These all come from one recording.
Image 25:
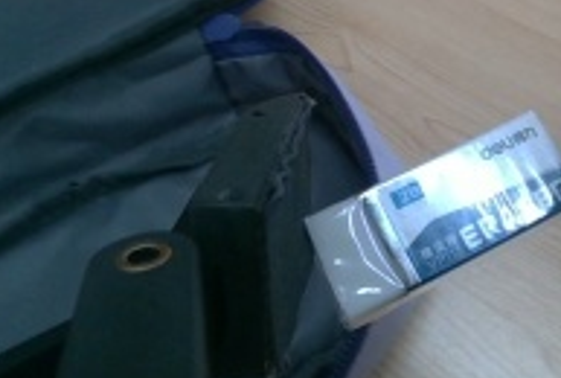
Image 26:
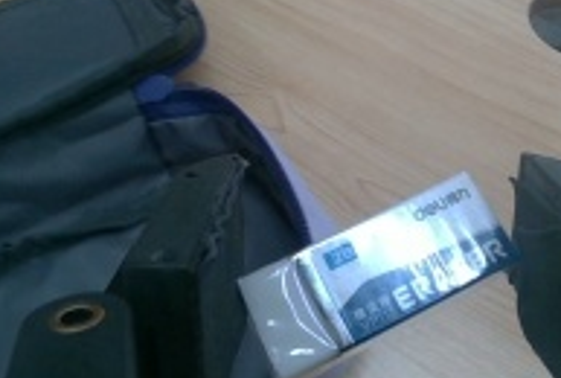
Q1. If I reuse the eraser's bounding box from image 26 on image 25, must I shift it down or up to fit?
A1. up

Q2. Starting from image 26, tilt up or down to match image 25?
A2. down

